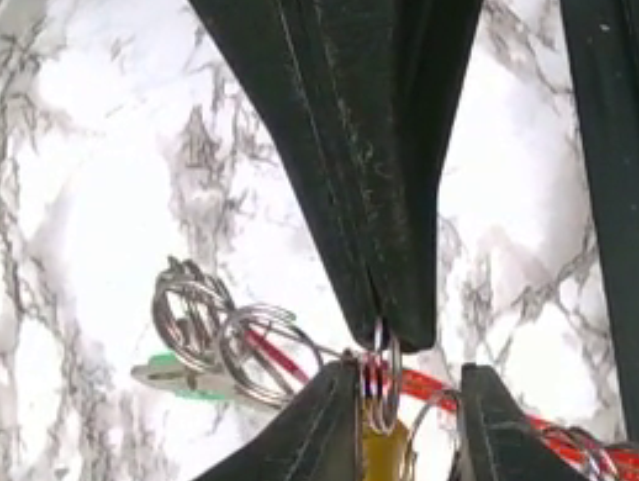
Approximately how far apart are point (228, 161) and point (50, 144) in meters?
0.106

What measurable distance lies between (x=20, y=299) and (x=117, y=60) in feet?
0.488

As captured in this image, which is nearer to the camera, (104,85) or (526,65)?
(526,65)

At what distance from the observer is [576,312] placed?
45.8 centimetres

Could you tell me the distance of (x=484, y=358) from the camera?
1.510 ft

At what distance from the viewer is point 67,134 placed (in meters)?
0.568

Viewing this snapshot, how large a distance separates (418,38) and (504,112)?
372mm

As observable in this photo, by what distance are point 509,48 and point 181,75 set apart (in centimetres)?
18.6

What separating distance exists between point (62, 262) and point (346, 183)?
416mm

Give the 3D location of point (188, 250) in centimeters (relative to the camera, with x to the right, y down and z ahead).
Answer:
(-6.7, 0.5, 52.1)

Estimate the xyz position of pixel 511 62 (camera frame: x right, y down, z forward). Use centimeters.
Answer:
(10.5, -9.7, 51.9)

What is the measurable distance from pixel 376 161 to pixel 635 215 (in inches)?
14.25

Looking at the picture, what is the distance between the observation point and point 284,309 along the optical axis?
19.48 inches

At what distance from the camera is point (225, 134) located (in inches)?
21.39

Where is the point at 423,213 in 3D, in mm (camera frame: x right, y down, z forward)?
(17, -4, 156)

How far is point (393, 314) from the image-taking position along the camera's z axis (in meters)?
0.155

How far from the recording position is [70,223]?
0.545 metres

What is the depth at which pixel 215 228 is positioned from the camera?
52.3cm

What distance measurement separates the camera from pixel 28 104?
0.582 metres
